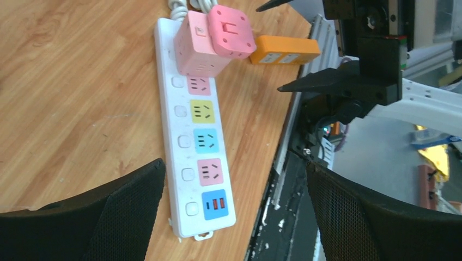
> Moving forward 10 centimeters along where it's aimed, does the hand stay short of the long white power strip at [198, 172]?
No
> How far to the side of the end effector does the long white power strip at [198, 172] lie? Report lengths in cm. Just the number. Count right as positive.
-4.8
